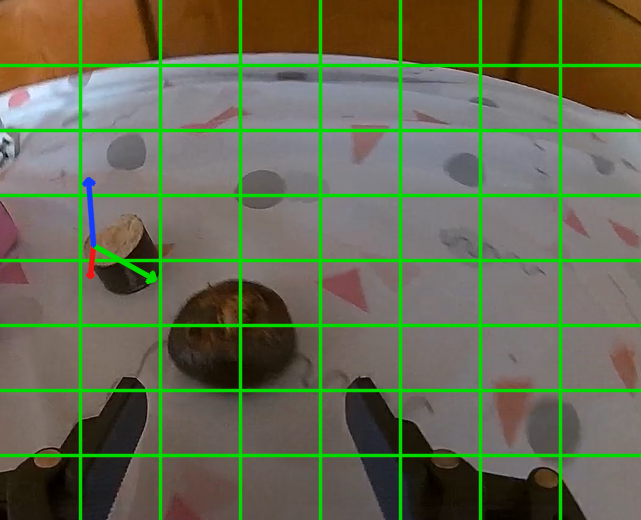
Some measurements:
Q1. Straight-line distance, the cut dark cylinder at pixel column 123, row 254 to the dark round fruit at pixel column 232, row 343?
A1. 70 mm

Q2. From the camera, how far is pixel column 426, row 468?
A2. 75 mm

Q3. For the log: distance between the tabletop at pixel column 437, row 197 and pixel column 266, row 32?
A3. 242 mm

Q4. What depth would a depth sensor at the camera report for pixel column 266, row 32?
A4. 322 mm

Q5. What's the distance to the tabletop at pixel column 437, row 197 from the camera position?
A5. 223 mm

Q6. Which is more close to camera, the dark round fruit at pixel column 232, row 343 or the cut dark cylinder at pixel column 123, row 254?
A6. The dark round fruit

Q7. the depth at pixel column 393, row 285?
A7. 177 mm

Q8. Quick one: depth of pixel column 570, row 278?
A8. 188 mm

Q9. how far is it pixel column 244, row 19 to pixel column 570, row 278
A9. 346 mm

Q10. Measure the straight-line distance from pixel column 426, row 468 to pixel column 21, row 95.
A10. 476 mm

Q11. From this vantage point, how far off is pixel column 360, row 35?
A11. 325 mm

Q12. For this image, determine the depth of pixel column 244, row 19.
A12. 310 mm

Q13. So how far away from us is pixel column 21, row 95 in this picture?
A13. 293 mm

